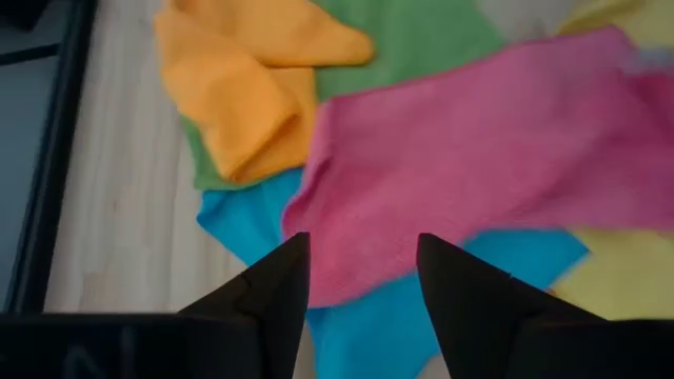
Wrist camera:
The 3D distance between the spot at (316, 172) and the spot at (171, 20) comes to 20.1 cm.
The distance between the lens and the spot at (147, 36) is 37.8 cm.
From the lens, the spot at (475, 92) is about 27.4 cm away.
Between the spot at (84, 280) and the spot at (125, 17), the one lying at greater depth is the spot at (125, 17).
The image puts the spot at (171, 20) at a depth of 30.7 cm.
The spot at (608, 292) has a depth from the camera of 20.7 cm.
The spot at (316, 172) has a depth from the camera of 25.9 cm.
